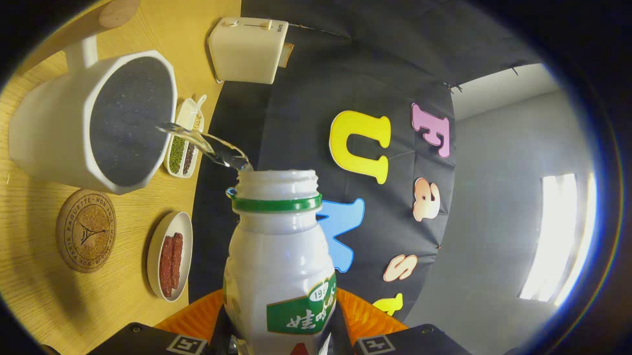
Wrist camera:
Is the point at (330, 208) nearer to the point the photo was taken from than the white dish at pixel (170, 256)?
No.
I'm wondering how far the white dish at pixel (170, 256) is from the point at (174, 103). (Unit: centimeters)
The segment joining the point at (174, 103) and the white dish at pixel (170, 256) has a length of 31.9 cm.
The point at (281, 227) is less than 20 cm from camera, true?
Yes.
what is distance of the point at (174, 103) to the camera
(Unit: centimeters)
Seen from the camera, the point at (174, 103) lies at a depth of 10.7 cm.
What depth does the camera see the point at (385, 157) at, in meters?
The camera sees the point at (385, 157) at a depth of 1.001 m.
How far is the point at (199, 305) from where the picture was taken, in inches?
In camera coordinates, the point at (199, 305) has a depth of 3.4 in.
